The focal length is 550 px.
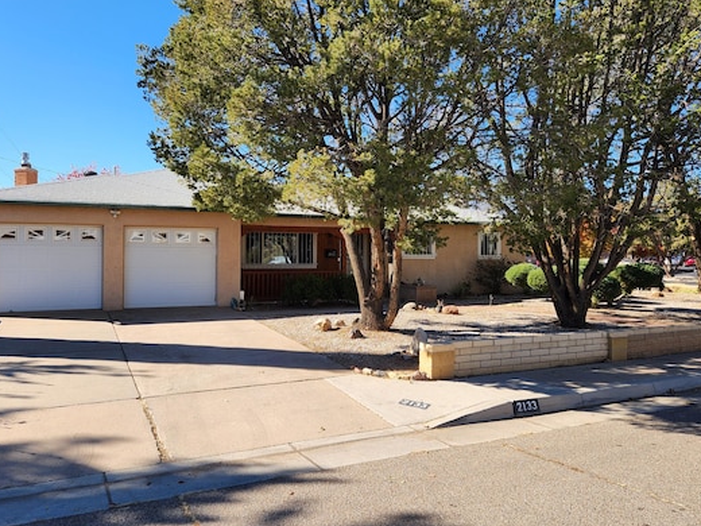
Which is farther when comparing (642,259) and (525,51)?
(642,259)

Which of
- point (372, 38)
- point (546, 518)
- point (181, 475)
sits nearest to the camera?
point (546, 518)

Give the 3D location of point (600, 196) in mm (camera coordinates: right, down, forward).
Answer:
(4635, -1246, 10456)

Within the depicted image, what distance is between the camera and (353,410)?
6.54 metres

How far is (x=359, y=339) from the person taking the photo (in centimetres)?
1042

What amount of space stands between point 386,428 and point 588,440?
2.03 meters

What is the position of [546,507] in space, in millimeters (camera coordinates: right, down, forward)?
(1408, 1760, 4107)

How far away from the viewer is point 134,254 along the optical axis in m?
14.5

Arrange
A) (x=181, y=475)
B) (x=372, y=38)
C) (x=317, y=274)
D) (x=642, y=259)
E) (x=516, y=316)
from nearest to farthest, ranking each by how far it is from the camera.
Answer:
(x=181, y=475), (x=372, y=38), (x=516, y=316), (x=317, y=274), (x=642, y=259)

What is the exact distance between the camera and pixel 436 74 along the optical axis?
25.2 ft

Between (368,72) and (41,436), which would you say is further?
(368,72)

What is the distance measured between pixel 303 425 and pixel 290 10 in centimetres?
645

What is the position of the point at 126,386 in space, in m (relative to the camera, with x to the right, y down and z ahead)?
(-2.90, 1.59, 7.09)

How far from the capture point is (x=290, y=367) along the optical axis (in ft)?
27.4

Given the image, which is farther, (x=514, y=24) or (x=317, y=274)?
(x=317, y=274)

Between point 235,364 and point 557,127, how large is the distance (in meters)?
6.28

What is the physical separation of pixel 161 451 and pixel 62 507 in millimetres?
1162

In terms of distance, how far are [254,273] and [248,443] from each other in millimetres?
11331

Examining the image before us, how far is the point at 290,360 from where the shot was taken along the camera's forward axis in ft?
28.9

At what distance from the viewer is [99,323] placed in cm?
1193

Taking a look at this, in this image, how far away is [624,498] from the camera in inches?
169

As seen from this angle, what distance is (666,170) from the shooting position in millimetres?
11223

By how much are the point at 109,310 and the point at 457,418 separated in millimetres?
10607
